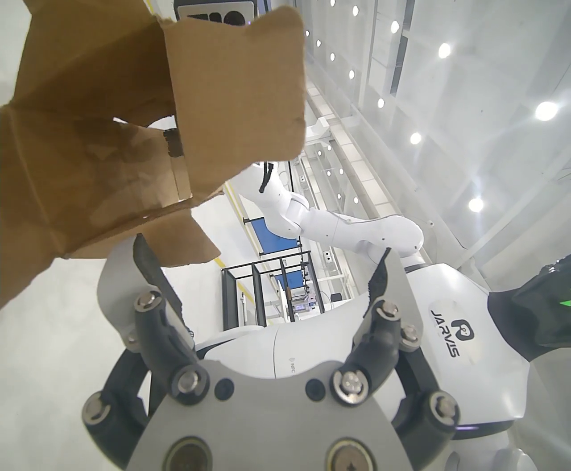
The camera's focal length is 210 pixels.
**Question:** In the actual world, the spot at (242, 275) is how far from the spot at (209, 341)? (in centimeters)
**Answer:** My estimate is 233cm.

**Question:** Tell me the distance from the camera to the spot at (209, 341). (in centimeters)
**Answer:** Maybe 61cm.

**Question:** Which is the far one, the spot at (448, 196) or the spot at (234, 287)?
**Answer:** The more distant is the spot at (448, 196).

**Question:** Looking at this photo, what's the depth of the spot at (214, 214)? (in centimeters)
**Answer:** I'd estimate 275cm.

